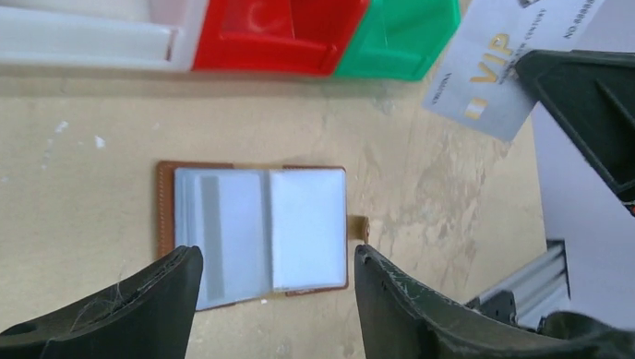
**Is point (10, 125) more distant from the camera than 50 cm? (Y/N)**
N.

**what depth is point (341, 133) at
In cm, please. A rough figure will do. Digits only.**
37

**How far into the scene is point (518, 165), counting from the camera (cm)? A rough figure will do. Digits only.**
60

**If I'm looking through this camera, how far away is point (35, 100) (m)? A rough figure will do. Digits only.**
0.22

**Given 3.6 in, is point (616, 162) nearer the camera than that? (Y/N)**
N.

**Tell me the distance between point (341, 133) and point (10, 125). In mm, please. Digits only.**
250

